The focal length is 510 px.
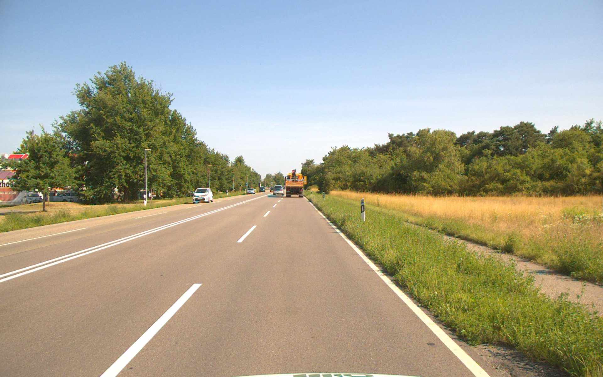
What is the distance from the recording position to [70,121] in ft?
231

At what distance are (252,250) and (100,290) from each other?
5.21 meters

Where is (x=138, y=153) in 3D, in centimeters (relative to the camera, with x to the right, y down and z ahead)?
(-1937, -355, 5843)

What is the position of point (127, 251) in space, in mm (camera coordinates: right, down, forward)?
(-4206, 1476, 11893)

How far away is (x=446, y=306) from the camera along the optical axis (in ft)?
21.0

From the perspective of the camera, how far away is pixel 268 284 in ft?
26.7

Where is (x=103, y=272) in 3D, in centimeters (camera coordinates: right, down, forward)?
(-358, 146, 897)

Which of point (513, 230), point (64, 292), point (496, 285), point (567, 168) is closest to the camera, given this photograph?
point (496, 285)

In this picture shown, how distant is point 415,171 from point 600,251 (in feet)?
235

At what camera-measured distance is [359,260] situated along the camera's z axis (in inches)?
425

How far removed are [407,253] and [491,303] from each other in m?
3.28

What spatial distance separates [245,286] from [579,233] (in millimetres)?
7810

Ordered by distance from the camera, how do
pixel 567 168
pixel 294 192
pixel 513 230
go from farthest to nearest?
1. pixel 294 192
2. pixel 567 168
3. pixel 513 230

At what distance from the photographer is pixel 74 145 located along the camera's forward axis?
2766 inches

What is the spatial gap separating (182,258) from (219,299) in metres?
4.22

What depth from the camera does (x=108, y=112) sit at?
57.0 meters

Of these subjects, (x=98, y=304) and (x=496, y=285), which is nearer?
(x=496, y=285)

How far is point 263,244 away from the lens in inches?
539

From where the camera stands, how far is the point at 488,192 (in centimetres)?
6723

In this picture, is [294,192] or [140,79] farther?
[294,192]

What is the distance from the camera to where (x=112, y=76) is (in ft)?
195

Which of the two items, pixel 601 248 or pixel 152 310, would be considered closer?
pixel 152 310

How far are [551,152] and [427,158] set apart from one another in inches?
713
